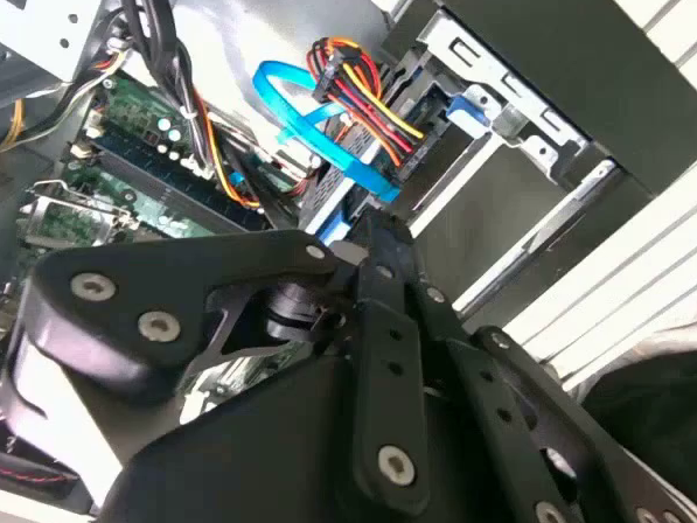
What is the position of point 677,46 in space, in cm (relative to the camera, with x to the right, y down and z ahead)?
(20.4, -13.4, 28.4)

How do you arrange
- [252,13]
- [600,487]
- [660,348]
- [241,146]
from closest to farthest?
[600,487] < [252,13] < [241,146] < [660,348]

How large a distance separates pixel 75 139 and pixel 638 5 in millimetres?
354

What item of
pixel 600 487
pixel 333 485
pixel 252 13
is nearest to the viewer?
pixel 333 485

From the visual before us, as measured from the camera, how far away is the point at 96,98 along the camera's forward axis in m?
0.281

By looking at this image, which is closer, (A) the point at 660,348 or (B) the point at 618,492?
(B) the point at 618,492

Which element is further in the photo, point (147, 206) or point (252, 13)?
point (147, 206)

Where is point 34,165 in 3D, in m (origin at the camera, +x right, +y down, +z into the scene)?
(-0.204, -0.063, 0.299)

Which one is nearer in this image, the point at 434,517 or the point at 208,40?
the point at 434,517

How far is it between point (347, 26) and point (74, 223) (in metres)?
0.226

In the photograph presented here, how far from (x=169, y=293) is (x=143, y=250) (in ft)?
0.038

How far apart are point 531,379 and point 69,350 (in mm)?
92

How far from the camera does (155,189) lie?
12.09 inches

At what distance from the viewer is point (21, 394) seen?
0.239 feet

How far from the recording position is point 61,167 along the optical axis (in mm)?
301

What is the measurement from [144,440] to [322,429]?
0.026 metres

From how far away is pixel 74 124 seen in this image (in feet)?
0.941

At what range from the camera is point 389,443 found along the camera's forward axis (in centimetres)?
6.6

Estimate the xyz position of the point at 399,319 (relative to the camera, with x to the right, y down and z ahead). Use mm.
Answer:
(11, 12, 96)

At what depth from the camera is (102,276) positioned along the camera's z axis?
74mm

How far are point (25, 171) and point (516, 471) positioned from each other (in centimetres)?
34.3

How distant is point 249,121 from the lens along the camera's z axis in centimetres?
30.3

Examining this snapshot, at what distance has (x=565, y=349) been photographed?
0.416 m
